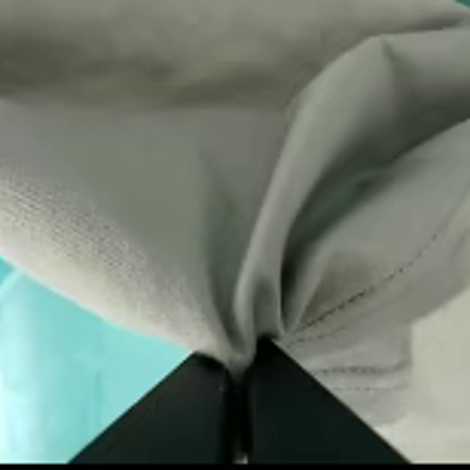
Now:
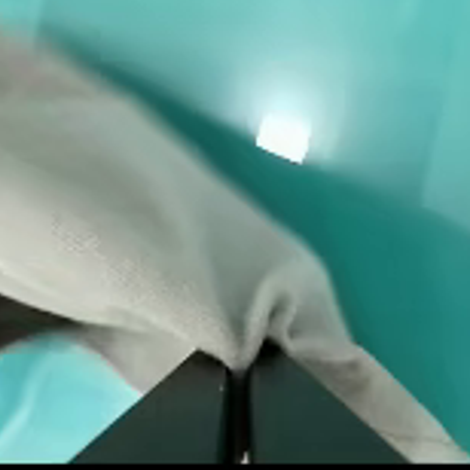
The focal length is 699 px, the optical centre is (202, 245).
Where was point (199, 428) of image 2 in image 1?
on the gripper
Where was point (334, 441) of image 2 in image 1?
on the gripper
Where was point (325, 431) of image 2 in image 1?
on the gripper
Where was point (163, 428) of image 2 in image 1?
on the gripper
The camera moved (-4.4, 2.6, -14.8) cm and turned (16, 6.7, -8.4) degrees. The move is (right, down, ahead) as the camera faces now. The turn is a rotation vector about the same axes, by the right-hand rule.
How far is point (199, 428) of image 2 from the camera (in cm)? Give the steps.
In image 1: it moves with the camera, so can't triangulate
Estimated depth ≈ 11.5 cm
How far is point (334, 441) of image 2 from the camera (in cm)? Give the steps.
In image 1: it moves with the camera, so can't triangulate
Estimated depth ≈ 11.2 cm
